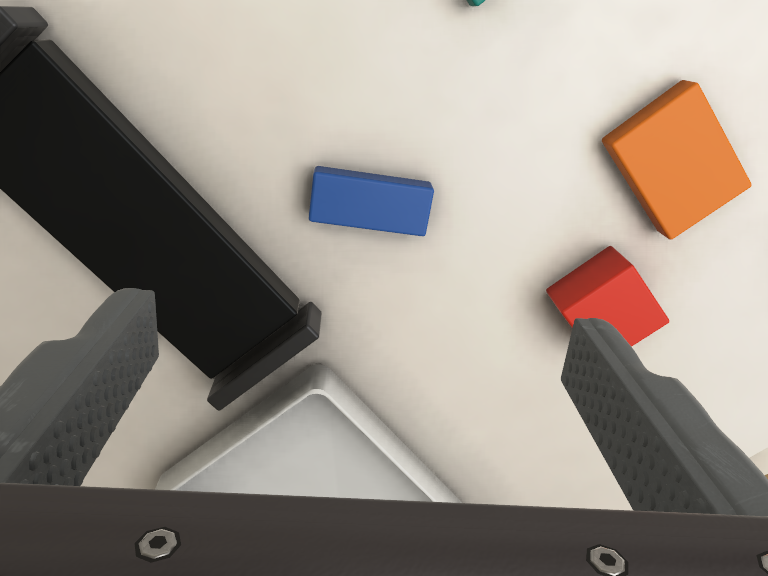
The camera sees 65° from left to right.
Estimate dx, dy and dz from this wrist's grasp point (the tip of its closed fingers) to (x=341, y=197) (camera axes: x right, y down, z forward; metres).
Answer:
(-0.020, -0.065, 0.183)

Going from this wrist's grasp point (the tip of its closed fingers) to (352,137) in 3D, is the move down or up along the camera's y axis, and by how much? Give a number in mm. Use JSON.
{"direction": "up", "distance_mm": 100}

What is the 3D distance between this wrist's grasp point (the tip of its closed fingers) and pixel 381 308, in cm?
23.4

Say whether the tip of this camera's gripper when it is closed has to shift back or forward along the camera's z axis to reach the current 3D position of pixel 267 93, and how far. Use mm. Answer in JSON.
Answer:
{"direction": "forward", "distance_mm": 175}

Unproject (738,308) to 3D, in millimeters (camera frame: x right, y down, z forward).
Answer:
(240, 14, 410)

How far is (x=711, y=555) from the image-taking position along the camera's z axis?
0.071 meters

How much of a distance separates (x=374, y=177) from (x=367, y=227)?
29mm

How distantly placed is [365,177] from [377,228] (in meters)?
0.031

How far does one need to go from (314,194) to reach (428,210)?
0.067 metres

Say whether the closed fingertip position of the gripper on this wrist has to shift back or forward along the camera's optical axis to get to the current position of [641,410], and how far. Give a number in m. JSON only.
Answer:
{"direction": "back", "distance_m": 0.039}

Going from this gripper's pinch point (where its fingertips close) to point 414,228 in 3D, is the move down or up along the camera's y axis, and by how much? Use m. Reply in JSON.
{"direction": "up", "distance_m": 0.048}

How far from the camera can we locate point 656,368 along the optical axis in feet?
1.400

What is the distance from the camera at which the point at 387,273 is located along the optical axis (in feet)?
1.270

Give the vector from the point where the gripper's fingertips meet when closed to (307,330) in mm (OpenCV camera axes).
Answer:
(-41, 12, 199)

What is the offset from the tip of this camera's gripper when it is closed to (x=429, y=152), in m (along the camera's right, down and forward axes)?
(0.032, -0.093, 0.193)

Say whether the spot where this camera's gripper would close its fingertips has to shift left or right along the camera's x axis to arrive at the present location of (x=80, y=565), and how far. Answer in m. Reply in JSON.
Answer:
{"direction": "left", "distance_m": 0.027}

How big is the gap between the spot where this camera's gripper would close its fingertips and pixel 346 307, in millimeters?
233

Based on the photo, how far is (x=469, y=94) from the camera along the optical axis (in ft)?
1.128

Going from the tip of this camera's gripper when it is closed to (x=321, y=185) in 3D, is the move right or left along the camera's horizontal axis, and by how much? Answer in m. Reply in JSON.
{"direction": "left", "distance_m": 0.031}

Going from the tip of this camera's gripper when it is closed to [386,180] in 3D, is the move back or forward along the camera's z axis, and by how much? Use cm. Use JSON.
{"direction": "forward", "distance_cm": 18.4}
